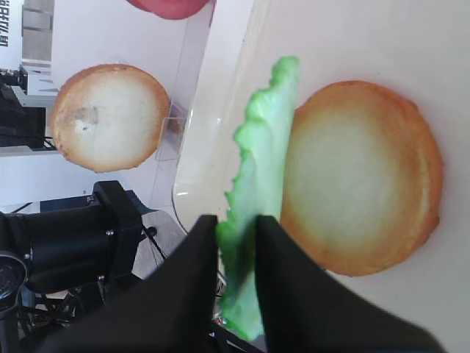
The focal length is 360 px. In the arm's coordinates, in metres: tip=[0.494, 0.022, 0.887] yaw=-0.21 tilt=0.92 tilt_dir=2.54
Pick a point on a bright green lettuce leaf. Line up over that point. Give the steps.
Bright green lettuce leaf: pixel (261, 139)
Spot straight below the gripper: (366, 209)
Gap right in the image ≈ 0.006 m (measured parallel to the ground, though from here the point appears left of the landing spot)
Gap up in the image ≈ 0.034 m
Image right, in the arm's axes = (cos(yaw), sin(yaw)) = (cos(-0.21), sin(-0.21)) = (0.978, -0.208)
Image up, in the arm's axes = (-sin(yaw), cos(yaw)) = (0.208, 0.978)
Move = gap right × image right + gap up × image up = 0.006 × (0.978, -0.208) + 0.034 × (0.208, 0.978) = (0.013, 0.032) m
Target = tip + move = (0.494, 0.022) + (0.013, 0.032) = (0.507, 0.054) m
Distance to move = √(0.013² + 0.032²) = 0.035 m
Lined up before the move (within 0.02 m)? 0.035 ≥ 0.02, so no
